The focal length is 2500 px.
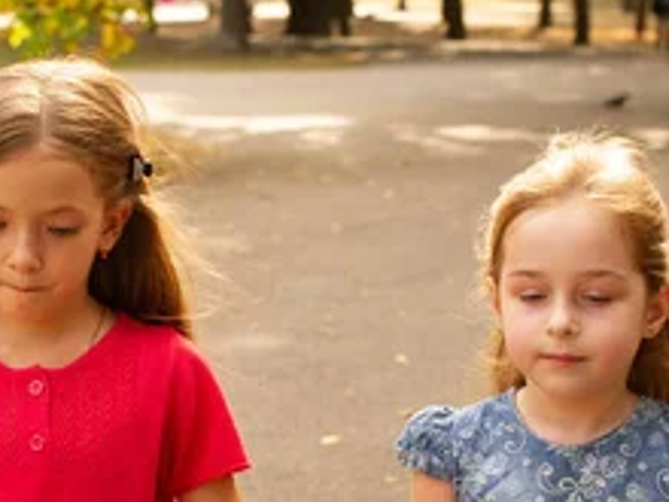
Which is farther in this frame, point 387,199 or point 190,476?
point 387,199

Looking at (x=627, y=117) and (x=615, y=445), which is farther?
(x=627, y=117)

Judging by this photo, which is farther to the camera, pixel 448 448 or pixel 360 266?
pixel 360 266

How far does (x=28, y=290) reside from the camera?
2949 mm

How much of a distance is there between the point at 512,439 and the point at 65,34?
14.9m

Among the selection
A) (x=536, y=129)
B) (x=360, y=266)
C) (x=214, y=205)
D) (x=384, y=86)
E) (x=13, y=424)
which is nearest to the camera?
(x=13, y=424)

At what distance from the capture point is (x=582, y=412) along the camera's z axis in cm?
300

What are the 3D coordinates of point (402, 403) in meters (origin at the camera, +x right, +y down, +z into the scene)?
(0.26, 0.58, 9.59)

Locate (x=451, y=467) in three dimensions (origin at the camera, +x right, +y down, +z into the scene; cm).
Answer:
(14, 26, 301)

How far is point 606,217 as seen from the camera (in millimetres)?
2978

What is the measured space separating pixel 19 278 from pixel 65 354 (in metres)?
0.15

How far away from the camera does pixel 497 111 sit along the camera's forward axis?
90.1ft

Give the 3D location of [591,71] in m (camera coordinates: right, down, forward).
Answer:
(3.76, -2.63, 36.99)

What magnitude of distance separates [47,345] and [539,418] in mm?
606

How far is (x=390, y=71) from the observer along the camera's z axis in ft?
122

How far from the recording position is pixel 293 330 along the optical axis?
11321 millimetres

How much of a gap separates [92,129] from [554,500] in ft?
2.32

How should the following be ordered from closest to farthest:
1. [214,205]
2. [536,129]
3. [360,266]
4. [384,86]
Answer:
[360,266] < [214,205] < [536,129] < [384,86]

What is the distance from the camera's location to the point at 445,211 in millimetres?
16550

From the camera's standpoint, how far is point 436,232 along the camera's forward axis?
15.3m

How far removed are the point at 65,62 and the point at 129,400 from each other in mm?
458

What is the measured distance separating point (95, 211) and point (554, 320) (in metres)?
0.57

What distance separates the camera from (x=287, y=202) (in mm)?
17277
